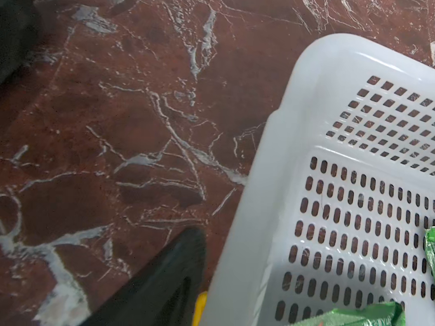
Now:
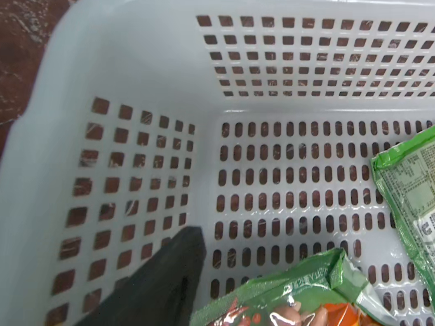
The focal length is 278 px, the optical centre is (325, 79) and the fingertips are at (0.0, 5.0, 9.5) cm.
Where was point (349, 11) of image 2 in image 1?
out of view
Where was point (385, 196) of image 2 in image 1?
[432, 267]
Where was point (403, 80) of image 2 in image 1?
out of view
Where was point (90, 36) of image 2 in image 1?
[317, 67]
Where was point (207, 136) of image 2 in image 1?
[299, 163]
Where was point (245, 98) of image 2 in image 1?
[338, 141]
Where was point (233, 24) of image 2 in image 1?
[389, 89]
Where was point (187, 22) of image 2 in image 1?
[362, 77]
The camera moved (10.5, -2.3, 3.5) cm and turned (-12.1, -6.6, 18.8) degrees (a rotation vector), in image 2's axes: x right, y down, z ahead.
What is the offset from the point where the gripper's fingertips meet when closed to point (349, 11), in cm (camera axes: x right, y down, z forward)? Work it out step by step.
Same point in image 1: out of view, so can't triangulate
Depth ≈ 14.0 cm
Right of the camera ≈ 1.2 cm
Down from the camera ≈ -3.2 cm
From the fingertips = (right, down, depth) − fingertips = (1.2, -3.2, 14.0) − (0.0, 5.0, 9.5) = (1.2, -8.2, 4.5) cm
Between the fingers? no
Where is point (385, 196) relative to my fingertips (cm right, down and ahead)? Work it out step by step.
Same point in image 1: (432, 267)
Lens distortion: small
Corrected for the turn = (432, 267) rotated by (12.1, 6.6, -18.8) degrees = (502, 155)
Shift in x = 502 − 385 = 117 px
Pixels from centre = 502 − 325 = 177 px
Depth = (focal length × move right − pixels from centre × move ahead) ÷ shift = (278 × 10.5 − 177 × 3.5) ÷ 117 = (2919 − 619.5) ÷ 117 = 2299.5 ÷ 117 = 19.7 cm
Right of the camera ≈ 4.3 cm
Down from the camera ≈ 7.8 cm
From the fingertips = (right, down, depth) − fingertips = (4.3, 7.8, 19.7) − (0.0, 5.0, 9.5) = (4.3, 2.8, 10.2) cm
Between the fingers? no
